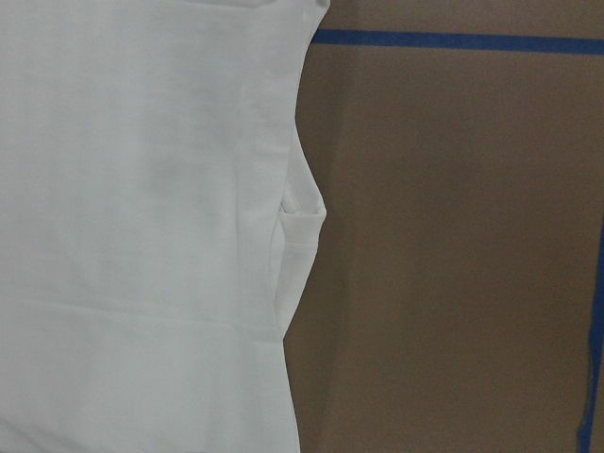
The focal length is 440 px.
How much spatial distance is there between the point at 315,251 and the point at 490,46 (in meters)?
0.180

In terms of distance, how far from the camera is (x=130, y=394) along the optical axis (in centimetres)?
32.0

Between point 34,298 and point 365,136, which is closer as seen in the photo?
point 365,136

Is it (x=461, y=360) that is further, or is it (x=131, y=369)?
(x=131, y=369)

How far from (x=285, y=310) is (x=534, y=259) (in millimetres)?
172

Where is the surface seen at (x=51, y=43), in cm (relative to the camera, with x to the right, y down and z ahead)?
(-18.4, -13.3, 31.8)

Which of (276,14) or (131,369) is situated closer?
(276,14)

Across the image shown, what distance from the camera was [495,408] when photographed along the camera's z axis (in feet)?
0.972

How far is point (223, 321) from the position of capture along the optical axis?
1.016 feet

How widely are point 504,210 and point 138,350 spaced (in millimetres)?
276

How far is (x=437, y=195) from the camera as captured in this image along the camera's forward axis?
0.297 metres

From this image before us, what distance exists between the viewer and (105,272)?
1.049 feet

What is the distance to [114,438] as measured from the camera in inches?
12.60

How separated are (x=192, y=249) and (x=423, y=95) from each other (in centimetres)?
19.2

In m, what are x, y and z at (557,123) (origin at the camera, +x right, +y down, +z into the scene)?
(0.168, -0.067, 0.288)

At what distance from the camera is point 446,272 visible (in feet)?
0.976

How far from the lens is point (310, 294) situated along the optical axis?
0.306 m

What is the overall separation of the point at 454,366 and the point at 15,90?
373 mm

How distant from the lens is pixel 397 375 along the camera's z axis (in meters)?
0.302

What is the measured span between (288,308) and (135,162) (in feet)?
0.494

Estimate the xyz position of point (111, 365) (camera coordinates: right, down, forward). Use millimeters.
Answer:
(-141, 103, 320)
